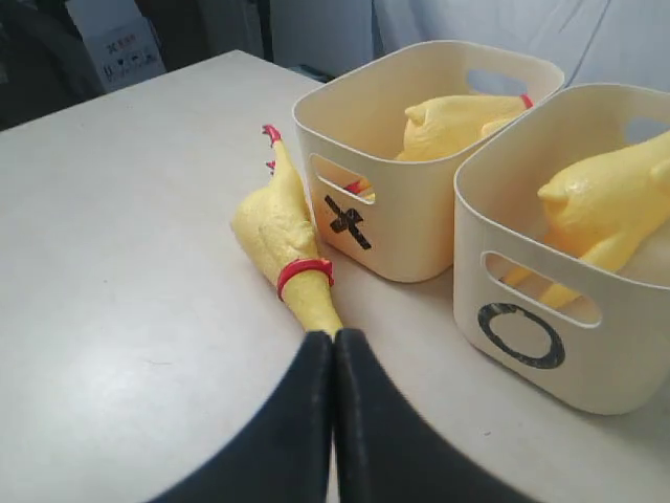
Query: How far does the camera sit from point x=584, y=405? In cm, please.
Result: 38.0 centimetres.
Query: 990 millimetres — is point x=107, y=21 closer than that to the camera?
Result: No.
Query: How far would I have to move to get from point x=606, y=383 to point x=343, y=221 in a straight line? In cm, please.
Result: 24.7 centimetres.
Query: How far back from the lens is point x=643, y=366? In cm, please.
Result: 33.2 centimetres.
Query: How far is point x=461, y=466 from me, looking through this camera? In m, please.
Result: 0.066 metres.
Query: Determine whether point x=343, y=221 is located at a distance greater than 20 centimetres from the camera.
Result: Yes.
